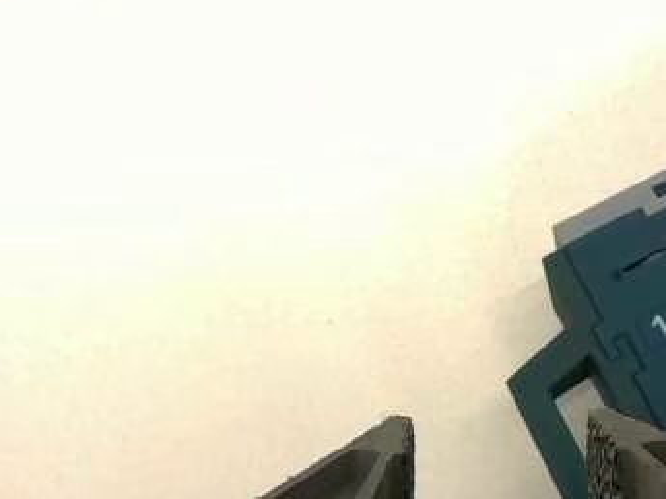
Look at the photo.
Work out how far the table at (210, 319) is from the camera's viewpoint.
49.3 cm
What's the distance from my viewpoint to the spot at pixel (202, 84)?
55.1 cm
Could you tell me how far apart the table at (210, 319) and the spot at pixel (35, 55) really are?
23.9 cm
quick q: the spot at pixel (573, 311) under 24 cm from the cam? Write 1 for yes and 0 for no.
0
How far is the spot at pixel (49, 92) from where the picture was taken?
58.8 cm
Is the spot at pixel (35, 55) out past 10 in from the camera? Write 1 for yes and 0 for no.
1
